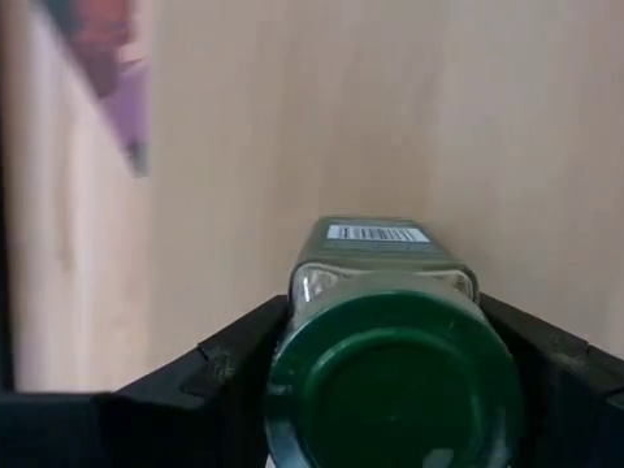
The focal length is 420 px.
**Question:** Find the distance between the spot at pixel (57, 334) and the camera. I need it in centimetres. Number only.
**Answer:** 37.6

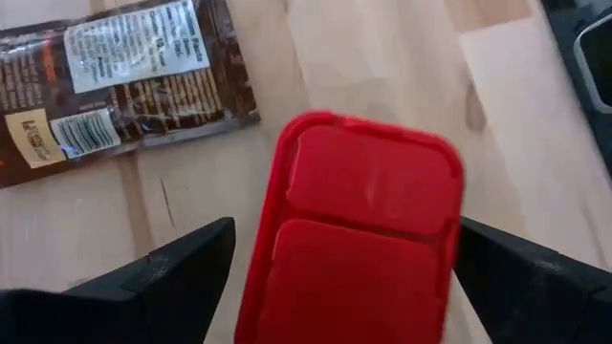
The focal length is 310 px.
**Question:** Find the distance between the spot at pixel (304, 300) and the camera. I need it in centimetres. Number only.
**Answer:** 6.9

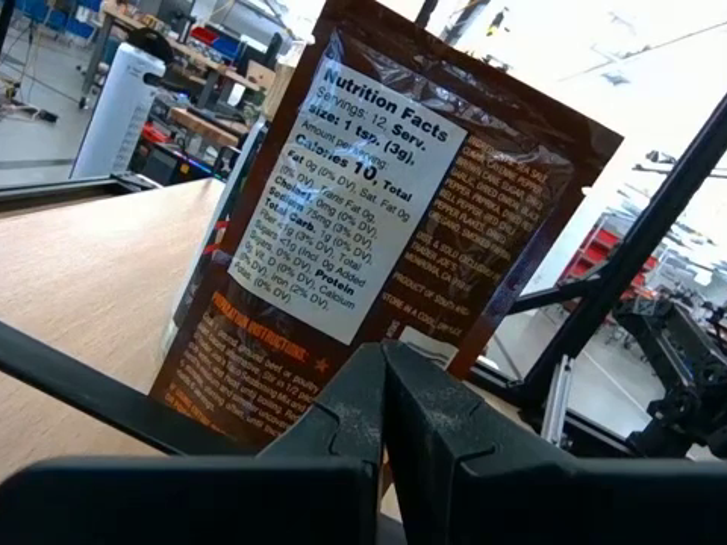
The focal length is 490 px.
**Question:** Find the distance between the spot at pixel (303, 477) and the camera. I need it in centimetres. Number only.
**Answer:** 3.5

